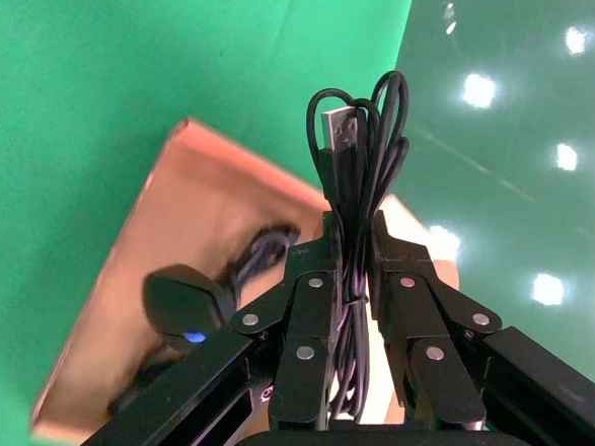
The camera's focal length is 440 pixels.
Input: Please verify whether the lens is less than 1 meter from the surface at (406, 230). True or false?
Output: true
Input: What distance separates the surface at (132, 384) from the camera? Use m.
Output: approximately 0.361 meters
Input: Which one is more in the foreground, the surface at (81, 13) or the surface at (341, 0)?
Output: the surface at (81, 13)
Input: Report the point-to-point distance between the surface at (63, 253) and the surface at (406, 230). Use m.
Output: approximately 0.338 meters
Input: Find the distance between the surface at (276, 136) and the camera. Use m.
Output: approximately 0.447 meters
